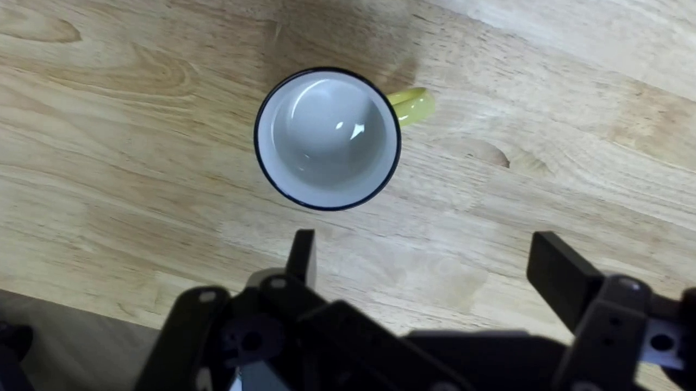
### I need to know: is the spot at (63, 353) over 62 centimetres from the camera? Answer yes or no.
yes

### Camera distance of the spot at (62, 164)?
35.6 centimetres

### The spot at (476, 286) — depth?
39.8 centimetres

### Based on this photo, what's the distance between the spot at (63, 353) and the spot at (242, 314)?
157.3 centimetres

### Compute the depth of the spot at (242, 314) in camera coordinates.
11.0 centimetres

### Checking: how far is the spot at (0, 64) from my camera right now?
32.7 centimetres

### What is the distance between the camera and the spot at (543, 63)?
32.4 centimetres

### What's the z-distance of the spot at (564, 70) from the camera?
32.6 centimetres

